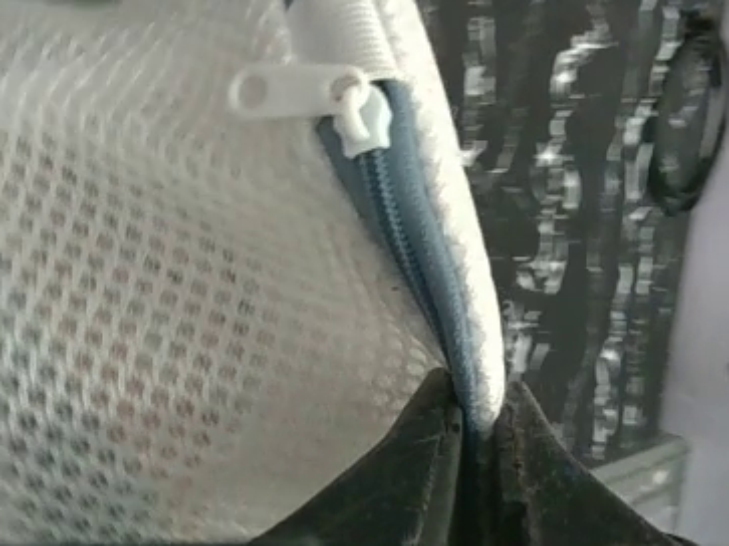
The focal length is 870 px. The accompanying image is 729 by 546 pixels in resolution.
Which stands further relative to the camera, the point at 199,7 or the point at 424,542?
the point at 199,7

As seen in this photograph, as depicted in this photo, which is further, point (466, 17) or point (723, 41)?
point (723, 41)

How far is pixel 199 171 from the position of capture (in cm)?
16.3

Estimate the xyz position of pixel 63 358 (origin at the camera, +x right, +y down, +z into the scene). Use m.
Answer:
(-0.054, 0.016, 0.167)

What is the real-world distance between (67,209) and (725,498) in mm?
723

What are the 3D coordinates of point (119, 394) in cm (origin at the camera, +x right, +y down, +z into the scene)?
(-4.4, 2.2, 16.5)

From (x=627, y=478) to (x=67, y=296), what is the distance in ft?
1.994

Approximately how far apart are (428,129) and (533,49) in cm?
37.7

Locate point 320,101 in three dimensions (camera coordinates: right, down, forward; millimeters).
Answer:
(-6, -27, 141)

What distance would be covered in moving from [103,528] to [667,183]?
57.2 centimetres

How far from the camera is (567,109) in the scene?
0.524m

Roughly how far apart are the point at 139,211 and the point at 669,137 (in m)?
0.557

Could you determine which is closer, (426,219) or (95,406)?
(426,219)

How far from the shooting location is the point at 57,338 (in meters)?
0.168

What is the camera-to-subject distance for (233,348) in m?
0.160

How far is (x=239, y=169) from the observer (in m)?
0.158

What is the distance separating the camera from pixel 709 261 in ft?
2.446

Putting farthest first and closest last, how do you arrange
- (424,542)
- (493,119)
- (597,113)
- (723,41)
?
1. (723,41)
2. (597,113)
3. (493,119)
4. (424,542)

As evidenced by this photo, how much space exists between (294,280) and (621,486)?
1.948ft

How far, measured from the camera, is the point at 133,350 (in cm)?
16.4

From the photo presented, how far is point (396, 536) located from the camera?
8.1 centimetres

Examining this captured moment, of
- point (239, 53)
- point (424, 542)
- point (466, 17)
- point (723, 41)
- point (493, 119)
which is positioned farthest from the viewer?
point (723, 41)

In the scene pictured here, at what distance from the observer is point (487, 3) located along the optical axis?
450mm
